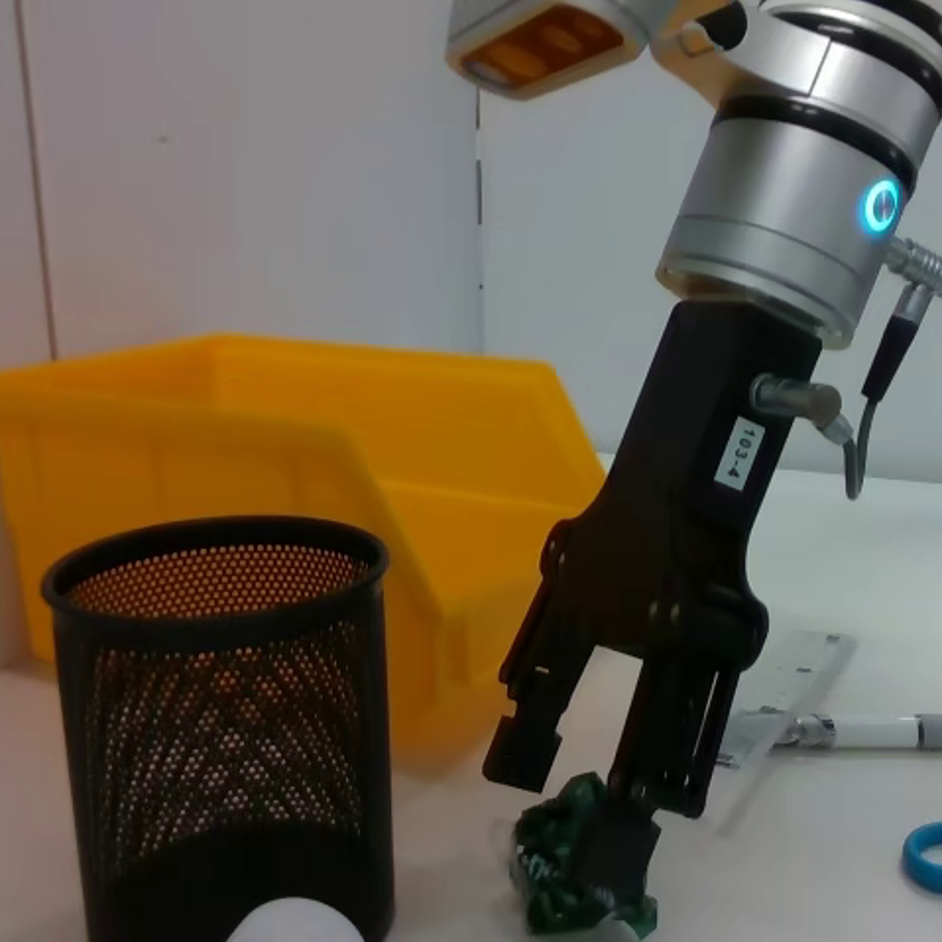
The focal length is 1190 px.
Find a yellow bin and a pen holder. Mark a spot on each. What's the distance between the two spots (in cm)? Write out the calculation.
Yellow bin: at (451, 455), depth ≈ 51.8 cm
Pen holder: at (219, 642), depth ≈ 26.7 cm
Gap across the image ≈ 4.9 cm
Depth gap = 51.8 - 26.7 = 25.1 cm
Straight-line distance = √(gap across the image² + depth gap²) = √(4.9² + 25.1²) = 25.6 cm
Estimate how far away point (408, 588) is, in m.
0.382
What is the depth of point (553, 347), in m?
0.862
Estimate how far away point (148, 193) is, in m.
0.538
